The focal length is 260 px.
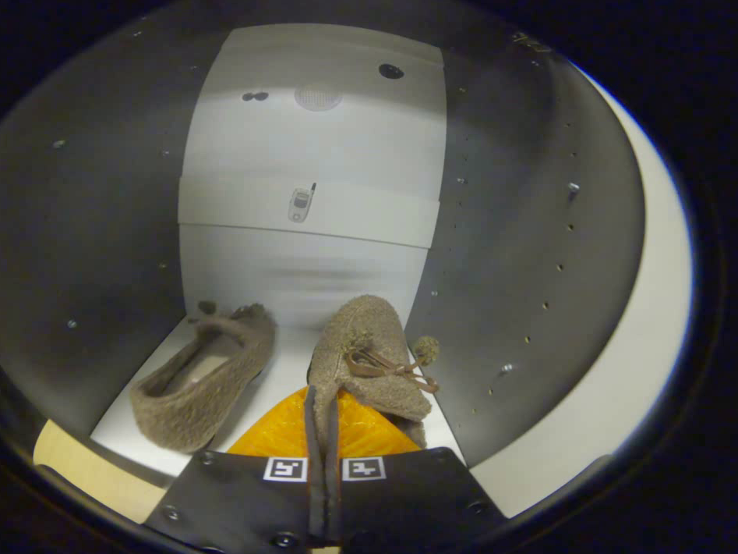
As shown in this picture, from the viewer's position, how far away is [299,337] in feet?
1.075

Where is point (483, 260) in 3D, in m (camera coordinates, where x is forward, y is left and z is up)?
(0.227, -0.110, 0.019)

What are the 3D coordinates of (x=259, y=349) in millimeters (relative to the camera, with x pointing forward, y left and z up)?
(219, 103, -80)

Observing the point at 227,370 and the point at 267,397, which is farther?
the point at 267,397

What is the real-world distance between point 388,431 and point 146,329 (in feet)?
0.923

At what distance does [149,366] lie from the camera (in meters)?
0.184

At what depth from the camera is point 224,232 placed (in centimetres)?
28.7

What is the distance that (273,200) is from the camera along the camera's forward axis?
0.943 feet

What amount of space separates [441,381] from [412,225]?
0.222m

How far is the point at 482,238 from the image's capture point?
0.759 feet

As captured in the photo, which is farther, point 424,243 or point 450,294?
point 424,243

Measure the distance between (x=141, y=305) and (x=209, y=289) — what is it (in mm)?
120

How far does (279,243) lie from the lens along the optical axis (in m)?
0.309

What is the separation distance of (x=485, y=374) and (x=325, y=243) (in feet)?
0.822

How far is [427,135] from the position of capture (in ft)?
0.969

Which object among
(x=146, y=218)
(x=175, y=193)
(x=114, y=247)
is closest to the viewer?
(x=114, y=247)

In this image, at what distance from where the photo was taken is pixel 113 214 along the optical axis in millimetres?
132
